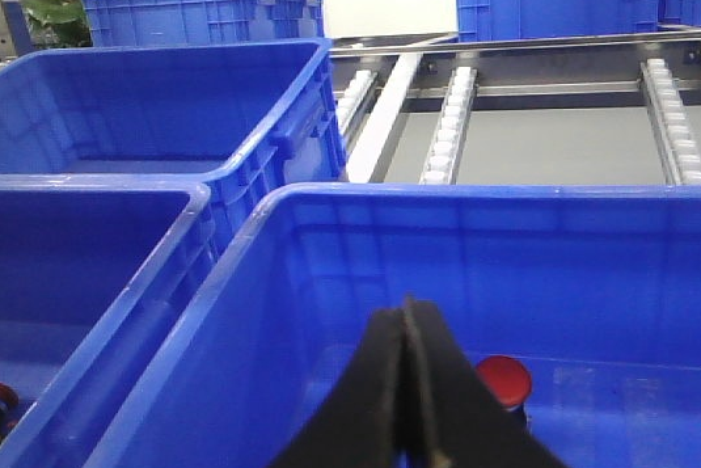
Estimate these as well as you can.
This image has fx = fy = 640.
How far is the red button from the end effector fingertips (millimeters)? That's about 315 millimeters.
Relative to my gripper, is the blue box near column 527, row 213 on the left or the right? I'm going with right.
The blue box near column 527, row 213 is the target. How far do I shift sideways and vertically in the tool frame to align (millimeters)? Shift 91 millimeters right and 105 millimeters down.
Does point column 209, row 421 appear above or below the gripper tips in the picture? In the picture, point column 209, row 421 is below the gripper tips.
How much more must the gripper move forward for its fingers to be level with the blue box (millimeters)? Still 303 millimeters.
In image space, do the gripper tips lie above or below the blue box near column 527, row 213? In the picture, the gripper tips are below the blue box near column 527, row 213.
